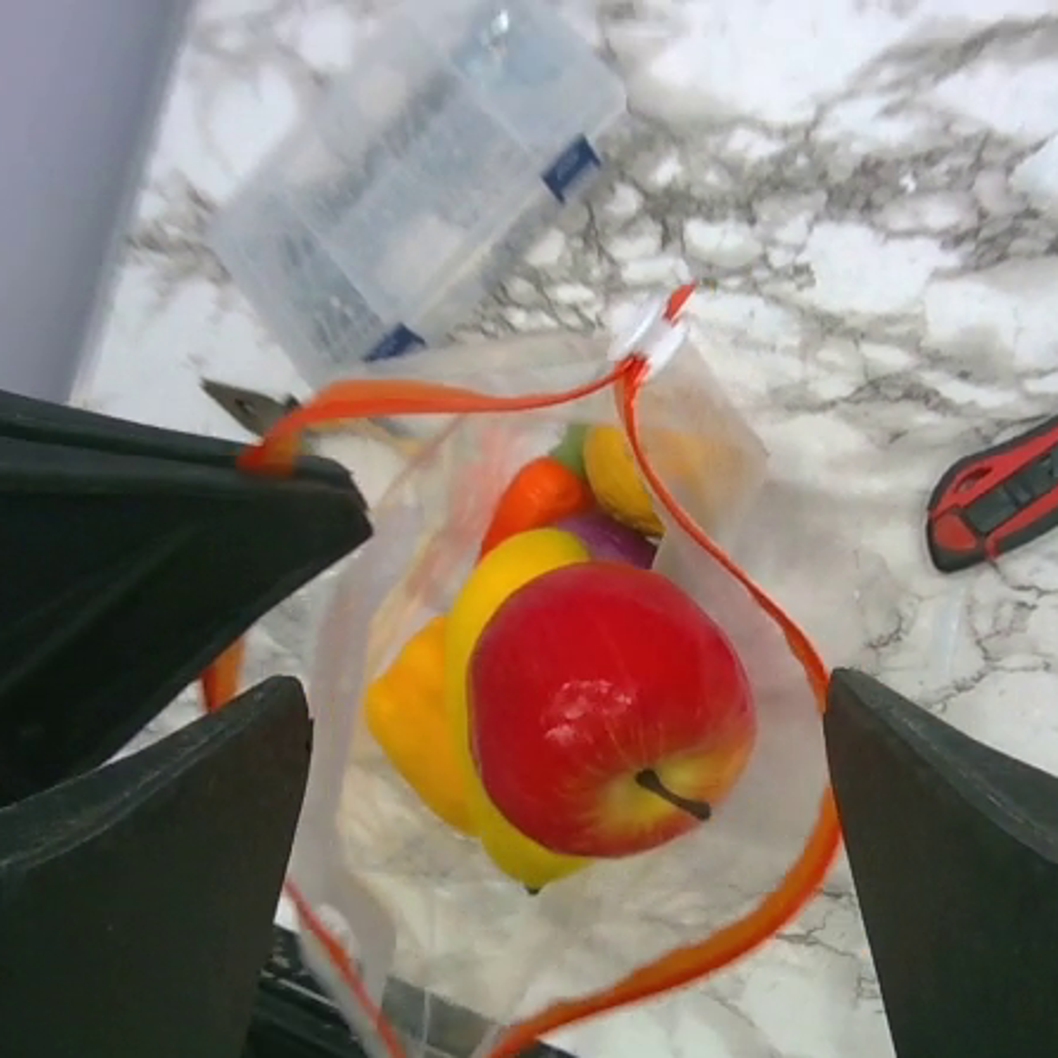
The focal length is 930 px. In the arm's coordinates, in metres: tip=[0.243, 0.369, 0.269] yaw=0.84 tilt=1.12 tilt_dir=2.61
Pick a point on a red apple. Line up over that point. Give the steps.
Red apple: pixel (613, 724)
Spot straight below the gripper: (715, 722)
Gap right in the picture ≈ -0.021 m
Gap up in the picture ≈ -0.001 m
Picture right, in the arm's axes = (cos(yaw), sin(yaw)) = (cos(0.84), sin(0.84)) = (0.667, 0.745)
Picture up, in the arm's axes = (-sin(yaw), cos(yaw)) = (-0.745, 0.667)
Move = gap right * picture right + gap up * picture up = -0.021 * (0.667, 0.745) + (-0.001) * (-0.745, 0.667) = (-0.013, -0.016) m
New position = tip + move = (0.243, 0.369) + (-0.013, -0.016) = (0.230, 0.353) m
Distance to move = sqrt((-0.013)^2 + (-0.016)^2) = 0.021 m
Lined up to begin with (within 0.02 m)? 0.021 >= 0.02, so no
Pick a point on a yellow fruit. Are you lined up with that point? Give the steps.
Yellow fruit: pixel (613, 475)
Spot straight below the gripper: (715, 722)
Gap right in the picture ≈ -0.056 m
Gap up in the picture ≈ 0.094 m
Picture right, in the arm's axes = (cos(yaw), sin(yaw)) = (cos(0.84), sin(0.84)) = (0.667, 0.745)
Picture up, in the arm's axes = (-sin(yaw), cos(yaw)) = (-0.745, 0.667)
Move = gap right * picture right + gap up * picture up = -0.056 * (0.667, 0.745) + 0.094 * (-0.745, 0.667) = (-0.107, 0.021) m
New position = tip + move = (0.243, 0.369) + (-0.107, 0.021) = (0.136, 0.390) m
Distance to move = sqrt((-0.107)^2 + 0.021^2) = 0.109 m
Lined up (within 0.02 m)? 0.109 >= 0.02, so no
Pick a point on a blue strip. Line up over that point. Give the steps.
Blue strip: pixel (577, 160)
Spot straight below the gripper: (715, 722)
Gap right in the picture ≈ -0.084 m
Gap up in the picture ≈ 0.257 m
Picture right, in the arm's axes = (cos(yaw), sin(yaw)) = (cos(0.84), sin(0.84)) = (0.667, 0.745)
Picture up, in the arm's axes = (-sin(yaw), cos(yaw)) = (-0.745, 0.667)
Move = gap right * picture right + gap up * picture up = -0.084 * (0.667, 0.745) + 0.257 * (-0.745, 0.667) = (-0.247, 0.109) m
New position = tip + move = (0.243, 0.369) + (-0.247, 0.109) = (-0.004, 0.478) m
Distance to move = sqrt((-0.247)^2 + 0.109^2) = 0.270 m
Lined up to begin with (within 0.02 m)? 0.270 >= 0.02, so no
